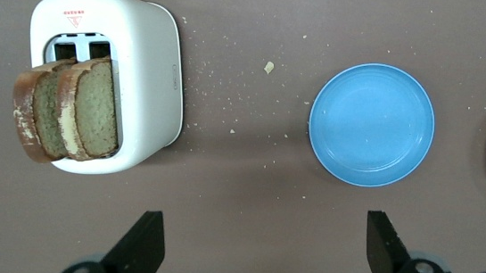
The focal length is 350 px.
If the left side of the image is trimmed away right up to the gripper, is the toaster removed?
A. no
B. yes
B.
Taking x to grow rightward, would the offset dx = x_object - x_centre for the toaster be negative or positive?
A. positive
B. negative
B.
